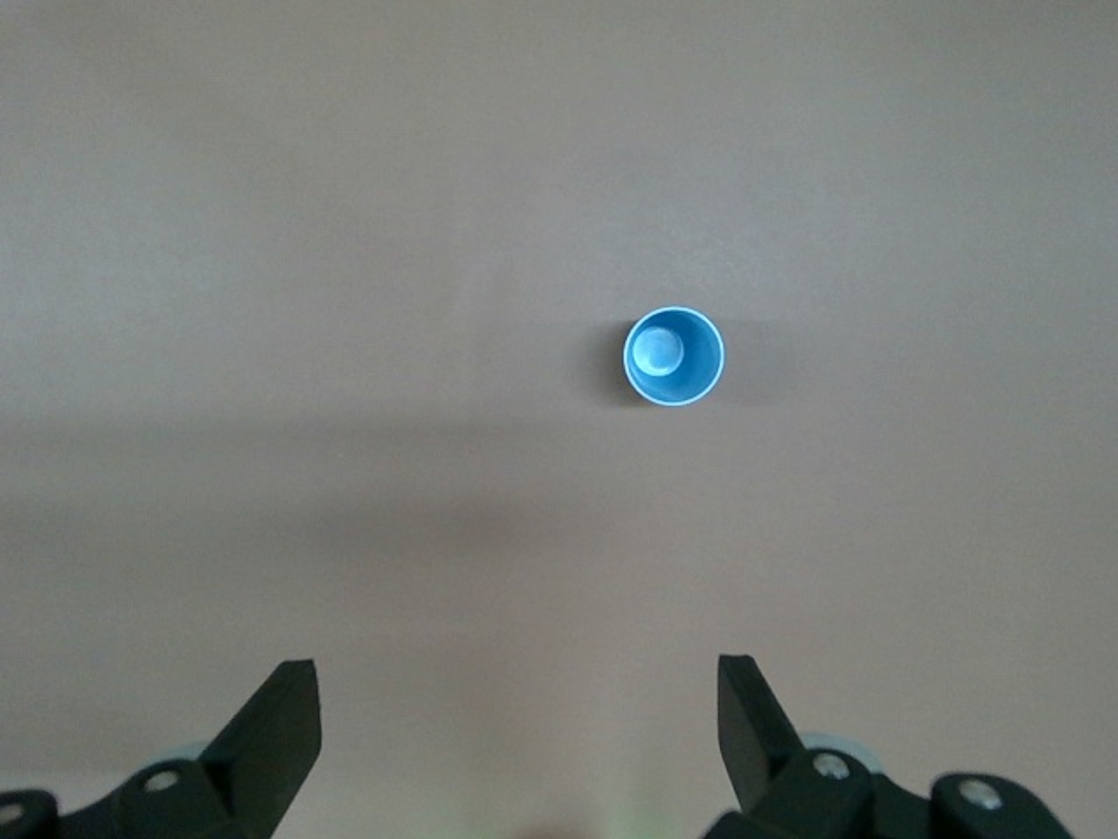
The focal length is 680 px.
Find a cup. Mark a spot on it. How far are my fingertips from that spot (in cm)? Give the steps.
Where the fingertips would meet: at (518, 668), depth ≈ 16.4 cm
Cup: at (673, 348), depth ≈ 62.5 cm
Ahead = object depth - fingertip depth = 62.5 - 16.4 = 46.1 cm
Right of the fingertips ≈ 11.2 cm
Down from the fingertips ≈ -12.8 cm
Distance = √(ahead² + right² + down²) = √(46.1² + 11.2² + (-12.8)²) = 49.1 cm
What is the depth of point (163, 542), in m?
0.677
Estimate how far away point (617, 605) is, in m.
0.675
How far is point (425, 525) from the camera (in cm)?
66.7
